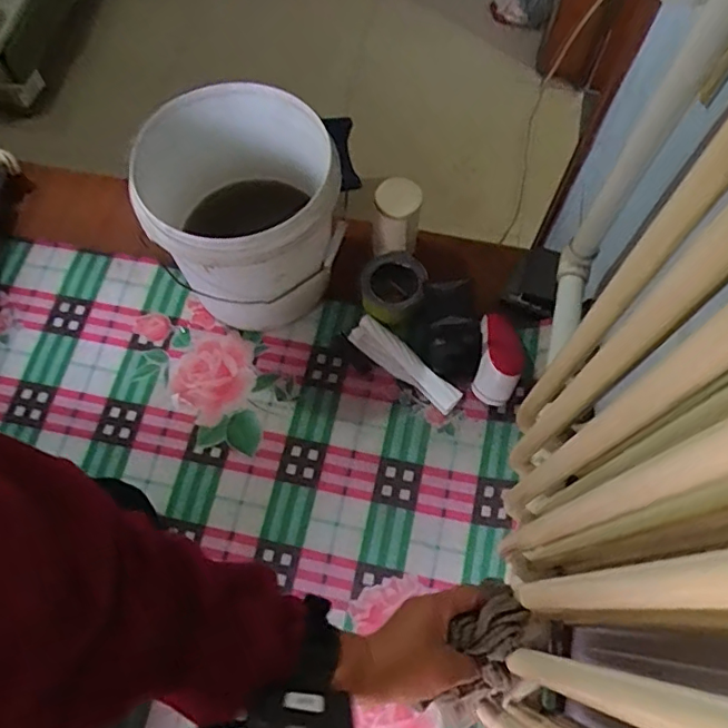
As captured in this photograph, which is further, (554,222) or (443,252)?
(554,222)

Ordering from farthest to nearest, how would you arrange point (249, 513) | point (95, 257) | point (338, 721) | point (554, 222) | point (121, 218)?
point (554, 222) > point (121, 218) > point (95, 257) > point (249, 513) > point (338, 721)

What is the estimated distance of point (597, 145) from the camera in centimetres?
105.6

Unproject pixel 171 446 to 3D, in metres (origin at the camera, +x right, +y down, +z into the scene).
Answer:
(-0.271, 0.117, 0.882)

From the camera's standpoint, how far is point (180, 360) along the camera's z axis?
3.049ft

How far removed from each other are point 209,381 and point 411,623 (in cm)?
54.5

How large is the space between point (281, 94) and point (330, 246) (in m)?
0.208

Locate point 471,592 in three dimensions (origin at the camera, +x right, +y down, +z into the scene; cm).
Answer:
(8.8, 18.7, 50.9)

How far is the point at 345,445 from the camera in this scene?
0.894m

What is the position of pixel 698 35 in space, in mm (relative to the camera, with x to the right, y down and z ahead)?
(273, -269, 510)

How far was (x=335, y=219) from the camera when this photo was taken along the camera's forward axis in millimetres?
834

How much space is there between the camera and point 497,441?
86.8cm

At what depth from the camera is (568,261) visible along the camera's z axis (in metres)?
0.810

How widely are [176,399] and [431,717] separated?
54.3cm

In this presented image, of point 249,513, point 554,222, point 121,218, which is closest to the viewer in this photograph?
point 249,513

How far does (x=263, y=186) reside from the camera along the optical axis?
3.077 ft

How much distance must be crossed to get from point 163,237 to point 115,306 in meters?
0.259

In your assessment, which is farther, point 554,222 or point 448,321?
point 554,222

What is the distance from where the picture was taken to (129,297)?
0.961 metres

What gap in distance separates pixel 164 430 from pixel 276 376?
177mm

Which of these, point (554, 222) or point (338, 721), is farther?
point (554, 222)

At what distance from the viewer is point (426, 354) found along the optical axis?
0.918 metres

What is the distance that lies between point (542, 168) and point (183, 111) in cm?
131.4
